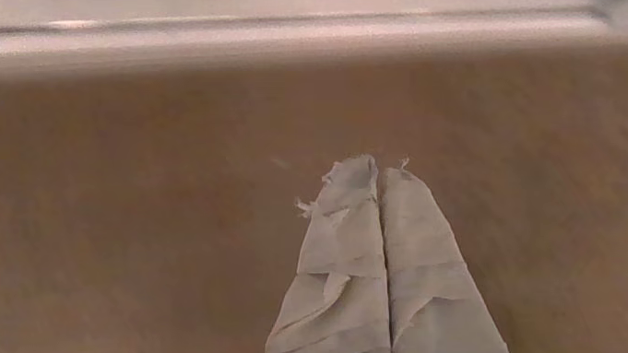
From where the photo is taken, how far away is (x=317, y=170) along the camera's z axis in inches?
27.45

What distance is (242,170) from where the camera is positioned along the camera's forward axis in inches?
26.62

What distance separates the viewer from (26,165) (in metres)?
0.612

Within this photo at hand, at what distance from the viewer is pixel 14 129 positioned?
0.611 metres

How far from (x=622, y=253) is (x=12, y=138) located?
77.0 cm

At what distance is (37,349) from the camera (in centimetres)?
60.3

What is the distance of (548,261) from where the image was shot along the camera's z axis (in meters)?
0.785

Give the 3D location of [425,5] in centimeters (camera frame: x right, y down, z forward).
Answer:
(12.4, -19.0, 67.7)

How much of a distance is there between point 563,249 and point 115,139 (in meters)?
0.579

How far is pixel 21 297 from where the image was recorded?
60.2 cm

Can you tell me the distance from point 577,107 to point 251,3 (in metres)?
0.466

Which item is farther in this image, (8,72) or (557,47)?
(557,47)

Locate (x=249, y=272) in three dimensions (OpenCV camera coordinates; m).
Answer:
(-0.073, 0.108, 0.672)

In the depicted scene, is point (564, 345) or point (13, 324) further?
point (564, 345)

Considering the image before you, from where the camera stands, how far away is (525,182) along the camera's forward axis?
2.561 feet

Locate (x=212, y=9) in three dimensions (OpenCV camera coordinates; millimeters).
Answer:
(-101, -166, 608)

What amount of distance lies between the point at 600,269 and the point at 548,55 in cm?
29.6

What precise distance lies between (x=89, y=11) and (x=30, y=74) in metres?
0.095

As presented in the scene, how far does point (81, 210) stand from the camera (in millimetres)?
625

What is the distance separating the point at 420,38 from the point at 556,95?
0.776 ft
